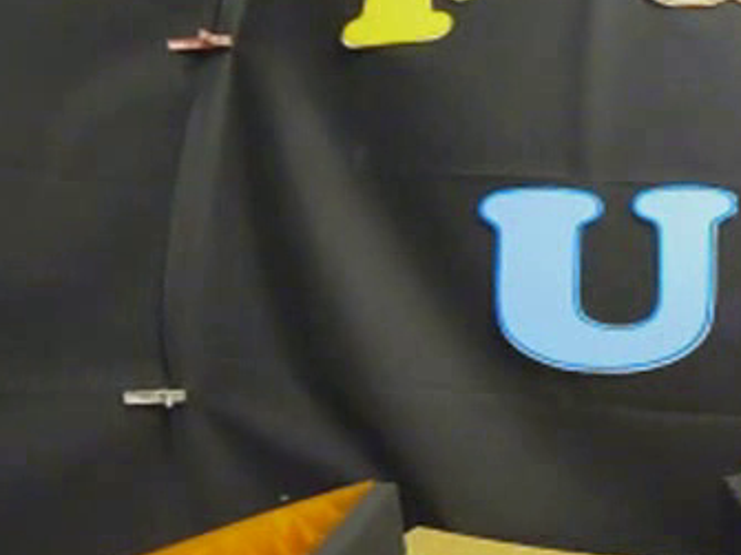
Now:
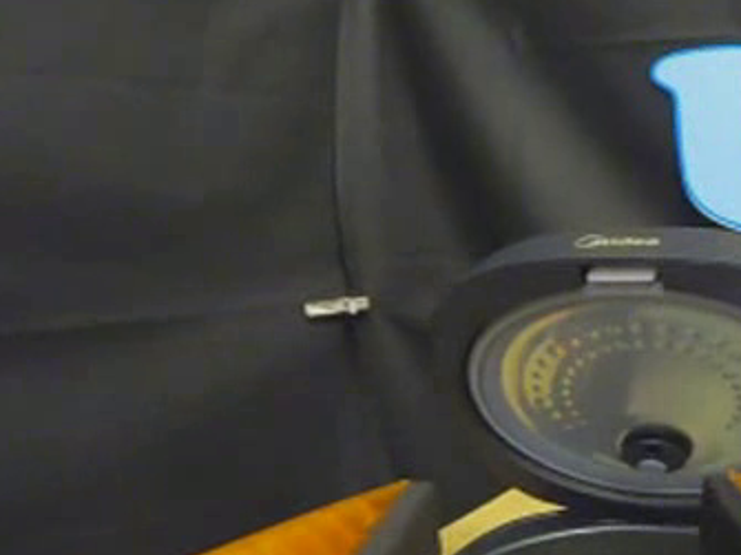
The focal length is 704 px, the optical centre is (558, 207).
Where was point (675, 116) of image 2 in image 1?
[497, 252]
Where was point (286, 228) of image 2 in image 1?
[111, 317]
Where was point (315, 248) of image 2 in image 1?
[137, 339]
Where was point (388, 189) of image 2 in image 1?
[215, 285]
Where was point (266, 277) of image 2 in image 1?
[87, 362]
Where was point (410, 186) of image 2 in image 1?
[236, 286]
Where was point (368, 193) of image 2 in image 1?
[196, 287]
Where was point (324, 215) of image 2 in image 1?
[149, 308]
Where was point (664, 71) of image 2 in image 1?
[492, 208]
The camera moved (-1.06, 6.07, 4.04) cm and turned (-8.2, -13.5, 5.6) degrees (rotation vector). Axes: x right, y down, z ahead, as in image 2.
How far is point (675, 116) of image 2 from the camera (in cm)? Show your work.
Match in image 1: (497, 252)
Lens distortion: too large to triangulate
Depth by eye ≈ 90.9 cm
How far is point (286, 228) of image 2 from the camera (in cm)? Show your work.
Match in image 1: (111, 317)
Lens distortion: too large to triangulate
Depth by eye ≈ 105.0 cm
